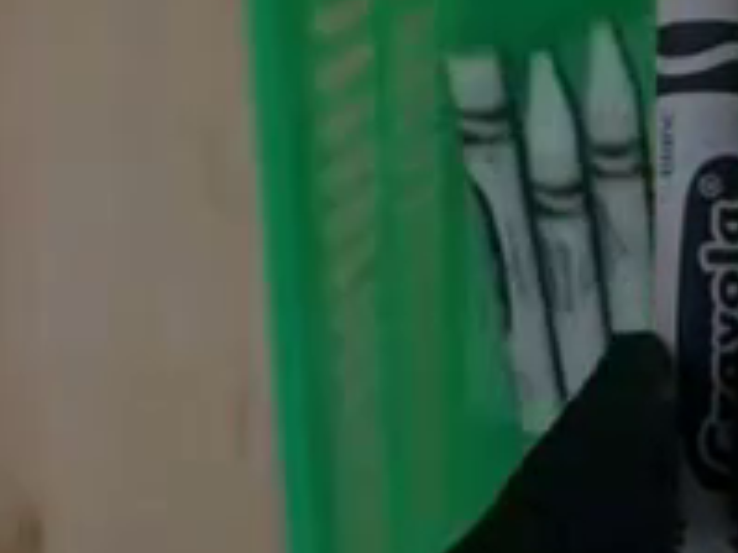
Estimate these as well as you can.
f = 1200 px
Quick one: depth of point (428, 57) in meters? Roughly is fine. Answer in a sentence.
It's 0.19 metres away.
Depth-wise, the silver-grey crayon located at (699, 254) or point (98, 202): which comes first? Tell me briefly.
The silver-grey crayon located at (699, 254), I think.
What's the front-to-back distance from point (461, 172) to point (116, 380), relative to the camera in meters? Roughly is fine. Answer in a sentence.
I'd say 0.04 metres.
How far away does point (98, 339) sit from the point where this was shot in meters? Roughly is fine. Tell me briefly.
Approximately 0.24 metres.
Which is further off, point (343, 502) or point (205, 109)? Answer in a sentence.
Point (205, 109) is the farther one.
